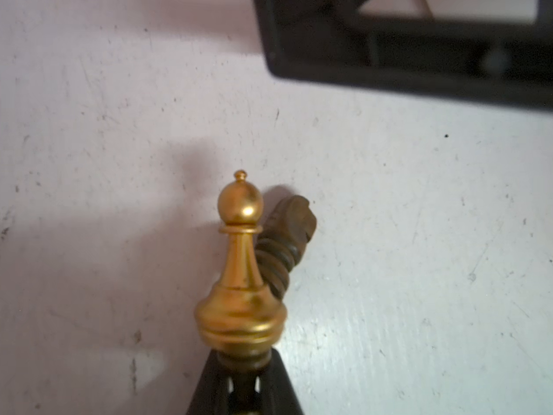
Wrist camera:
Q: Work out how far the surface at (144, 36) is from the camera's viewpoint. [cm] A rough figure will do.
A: 9 centimeters
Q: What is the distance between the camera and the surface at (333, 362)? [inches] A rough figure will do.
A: 5 inches
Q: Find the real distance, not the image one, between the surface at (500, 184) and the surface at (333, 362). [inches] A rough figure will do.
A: 5 inches
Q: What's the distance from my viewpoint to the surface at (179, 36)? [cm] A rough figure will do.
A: 10 centimeters
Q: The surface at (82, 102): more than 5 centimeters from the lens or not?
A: yes
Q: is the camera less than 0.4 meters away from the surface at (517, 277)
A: yes
